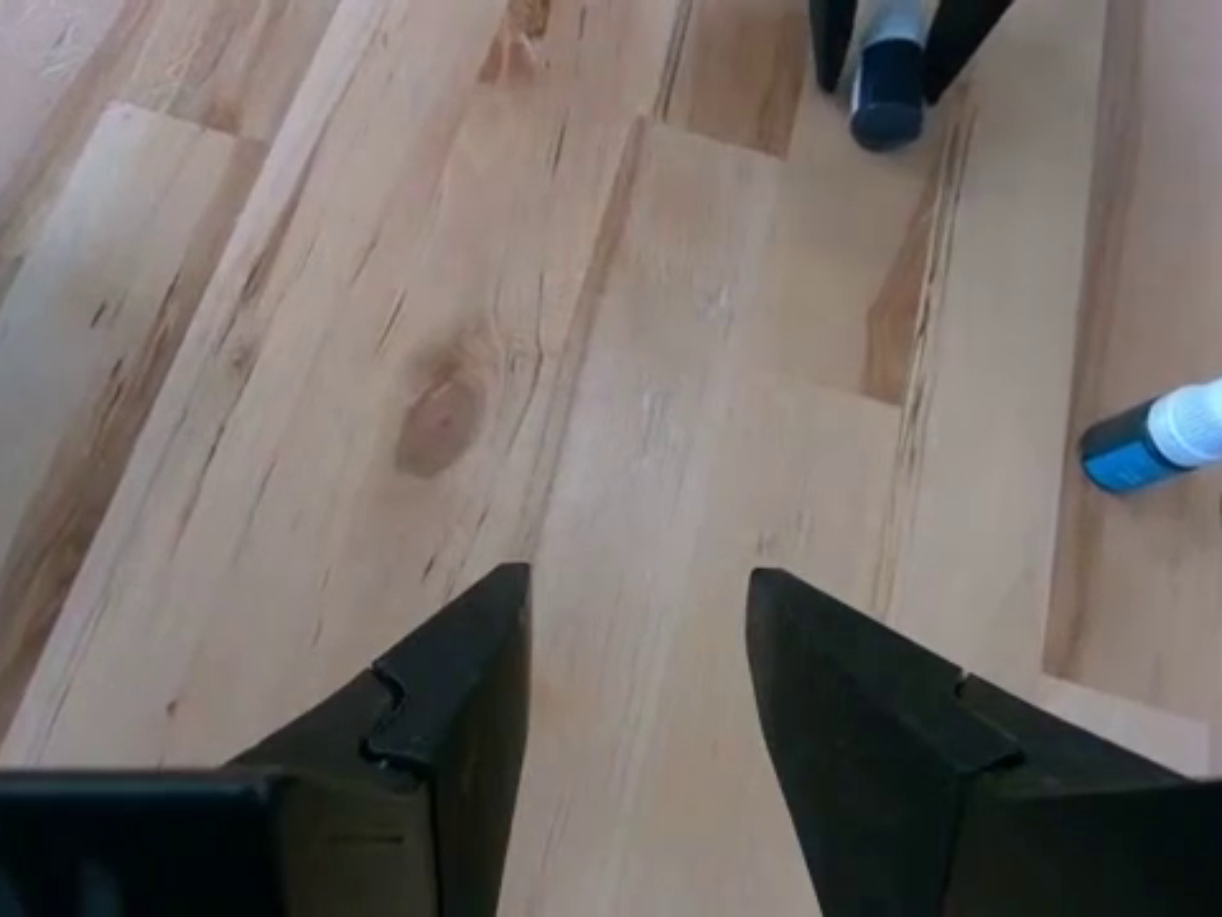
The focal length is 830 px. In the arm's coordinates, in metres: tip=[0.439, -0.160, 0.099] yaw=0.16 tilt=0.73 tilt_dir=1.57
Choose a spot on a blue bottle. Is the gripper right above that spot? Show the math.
Blue bottle: pixel (1179, 436)
Going straight down, the gripper lands at: (572, 683)
Error right in the picture ≈ 0.133 m
Error up in the picture ≈ 0.051 m
Picture right, in the arm's axes = (cos(yaw), sin(yaw)) = (cos(0.16), sin(0.16)) = (0.987, 0.159)
Picture up, in the arm's axes = (-sin(yaw), cos(yaw)) = (-0.159, 0.987)
Move = error right × picture right + error up × picture up = 0.133 × (0.987, 0.159) + 0.051 × (-0.159, 0.987) = (0.123, 0.071) m
Target = tip + move = (0.439, -0.160) + (0.123, 0.071) = (0.562, -0.089) m
Length of the move = √(0.123² + 0.071²) = 0.142 m
Lined up (within 0.02 m)? 0.142 ≥ 0.02, so no
